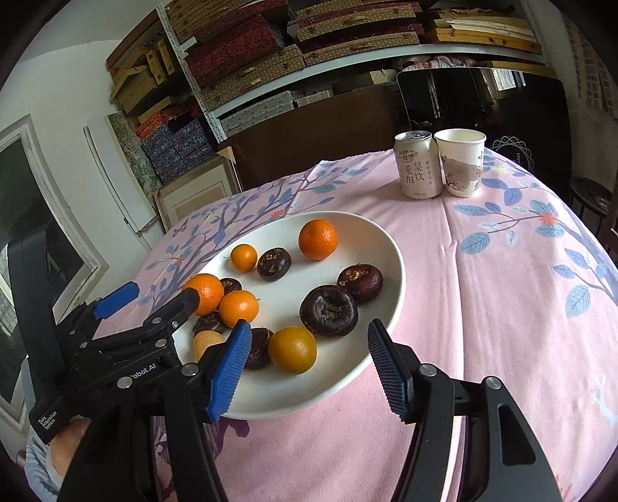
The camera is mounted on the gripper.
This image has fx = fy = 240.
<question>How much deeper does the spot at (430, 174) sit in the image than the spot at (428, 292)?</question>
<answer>0.081 meters</answer>
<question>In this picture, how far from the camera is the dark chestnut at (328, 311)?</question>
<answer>0.181 meters</answer>
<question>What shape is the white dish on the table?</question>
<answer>Oval</answer>
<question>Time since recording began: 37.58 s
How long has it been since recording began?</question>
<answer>It has been 37.58 seconds since recording began.</answer>
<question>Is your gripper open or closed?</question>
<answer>My gripper is open.</answer>
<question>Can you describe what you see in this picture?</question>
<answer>A white dish of orange fruits and dark brown round items sits on a pink floral tablecloth, with a can and a paper cup behind it, shelves of boxes in the background and a black gripper with blue-lined fingers in front.</answer>
